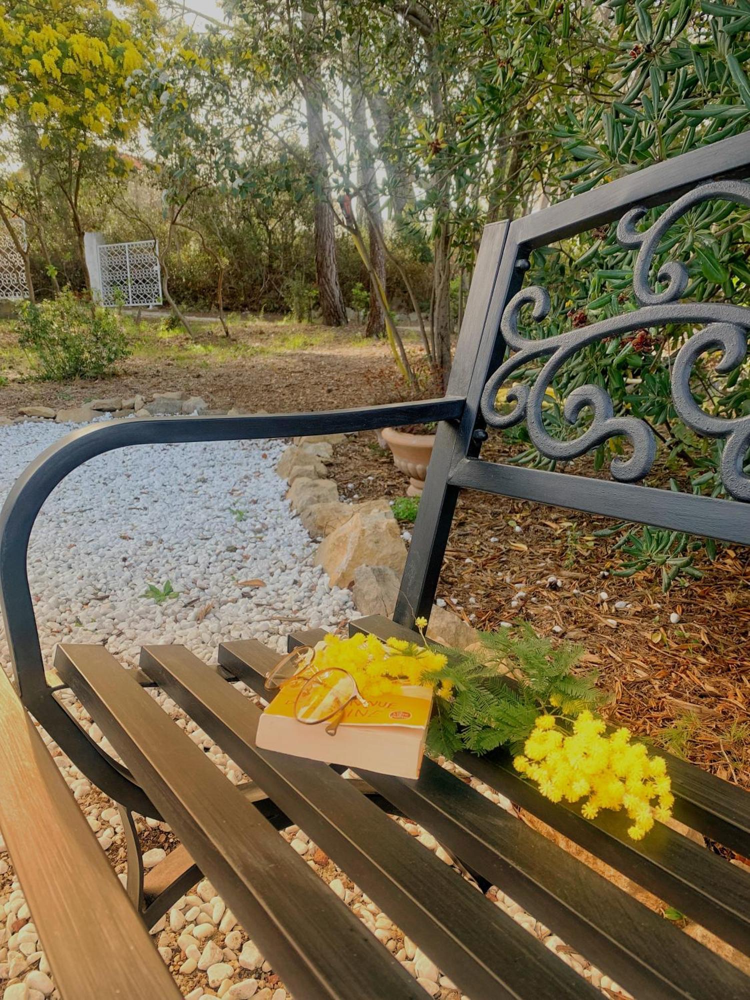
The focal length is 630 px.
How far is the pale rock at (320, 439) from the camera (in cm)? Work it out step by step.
Endpoints: (293, 441), (346, 439)
True size ≈ 35.6 cm
Size in pixels = √((346 − 293)² + (441 − 439)²) = 53 px
Distance from the camera = focal length × true size / size in pixels = 630 × 35.6 / 53 = 423.2 cm
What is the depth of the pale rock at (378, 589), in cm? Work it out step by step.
Endpoints: (376, 566), (376, 615)
True size ≈ 17.5 cm
Size in pixels = 615 − 566 = 49 px
Distance from the camera = focal length × true size / size in pixels = 630 × 17.5 / 49 = 225.0 cm
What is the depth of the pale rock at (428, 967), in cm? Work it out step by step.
Endpoints: (414, 956), (438, 981)
True size ≈ 5.9 cm
Size in pixels = √((438 − 414)² + (981 − 956)²) = 35 px
Distance from the camera = focal length × true size / size in pixels = 630 × 5.9 / 35 = 106.2 cm
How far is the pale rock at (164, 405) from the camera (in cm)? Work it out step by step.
Endpoints: (145, 408), (182, 403)
True size ≈ 29.4 cm
Size in pixels = √((182 − 145)² + (408 − 403)²) = 37 px
Distance from the camera = focal length × true size / size in pixels = 630 × 29.4 / 37 = 500.6 cm
